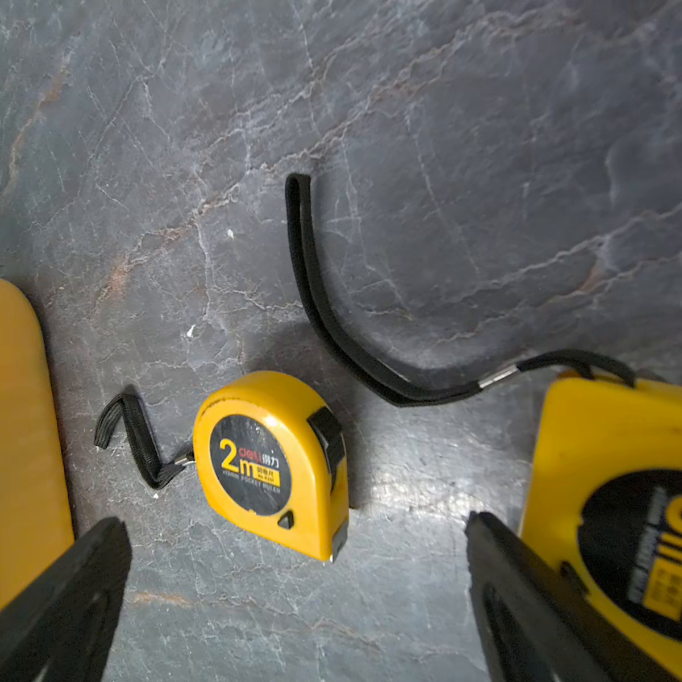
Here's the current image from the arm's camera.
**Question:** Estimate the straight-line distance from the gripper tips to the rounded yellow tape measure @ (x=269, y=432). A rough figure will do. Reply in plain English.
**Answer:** I estimate 4 cm.

